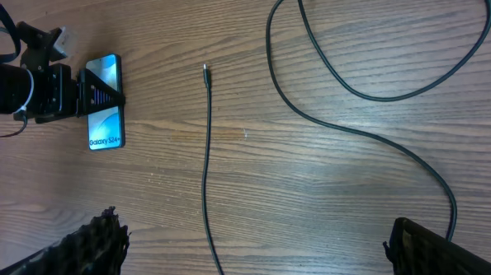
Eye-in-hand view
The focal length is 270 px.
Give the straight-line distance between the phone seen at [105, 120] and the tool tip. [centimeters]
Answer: ~43.5 centimeters
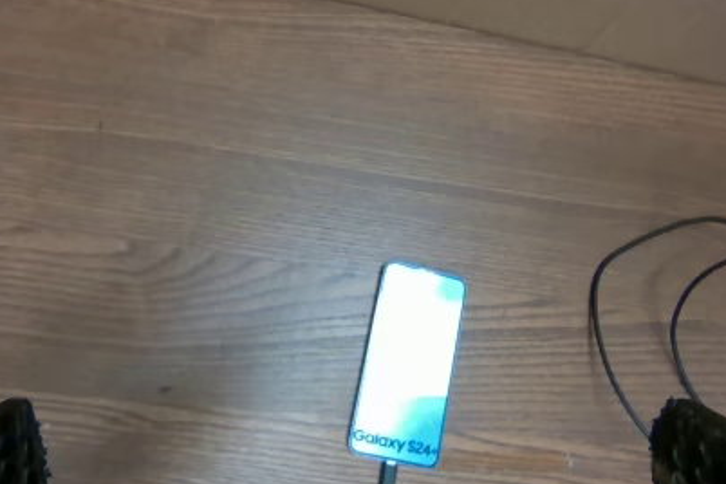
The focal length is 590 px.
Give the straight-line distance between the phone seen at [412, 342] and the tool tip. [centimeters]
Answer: ~40.6 centimeters
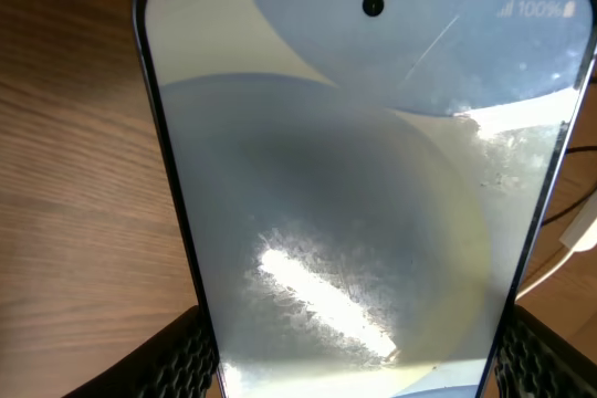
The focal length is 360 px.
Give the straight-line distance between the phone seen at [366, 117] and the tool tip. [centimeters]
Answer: ~5.8 centimeters
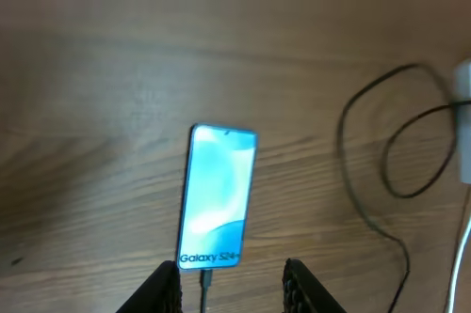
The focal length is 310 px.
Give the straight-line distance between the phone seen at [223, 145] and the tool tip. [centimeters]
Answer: ~23.8 centimeters
